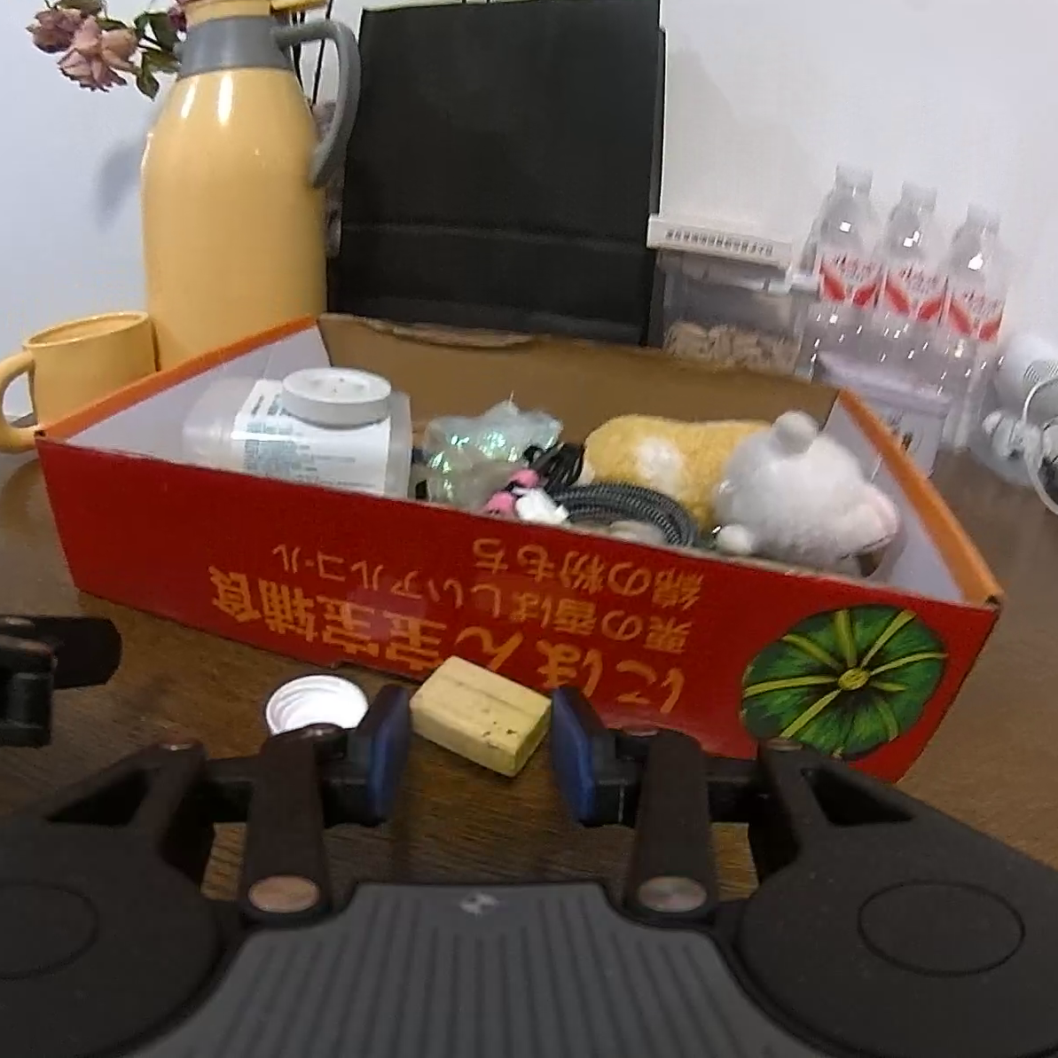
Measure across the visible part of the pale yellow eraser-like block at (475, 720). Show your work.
Physical span ≈ 2.1 cm
Edges: (460, 754), (498, 674)
Span in the image = sqrt((498 - 460)^2 + (754 - 674)^2) = 89 px
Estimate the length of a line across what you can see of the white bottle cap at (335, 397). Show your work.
Physical span ≈ 3.9 cm
Edges: (281, 392), (389, 402)
Span in the image = sqrt((389 - 281)^2 + (402 - 392)^2) = 108 px
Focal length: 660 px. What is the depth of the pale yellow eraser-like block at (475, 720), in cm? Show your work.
Depth = focal length * physical span / span in the image = 660 * 2.1 / 89 = 15.6 cm
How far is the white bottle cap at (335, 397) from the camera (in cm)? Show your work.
Depth = focal length * physical span / span in the image = 660 * 3.9 / 108 = 23.8 cm
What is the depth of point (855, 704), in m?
0.160
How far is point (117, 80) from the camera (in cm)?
40.6
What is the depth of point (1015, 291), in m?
0.422
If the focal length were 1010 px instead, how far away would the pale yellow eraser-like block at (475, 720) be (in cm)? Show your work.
Depth = focal length * physical span / span in the image = 1010 * 2.1 / 89 = 23.8 cm
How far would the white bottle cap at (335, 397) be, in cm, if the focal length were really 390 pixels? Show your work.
Depth = focal length * physical span / span in the image = 390 * 3.9 / 108 = 14.1 cm
